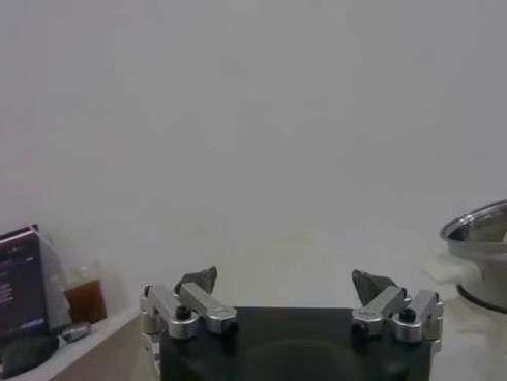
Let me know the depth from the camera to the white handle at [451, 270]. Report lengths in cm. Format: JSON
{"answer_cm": 39.0}
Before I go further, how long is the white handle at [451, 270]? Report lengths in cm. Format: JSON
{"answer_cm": 6.3}
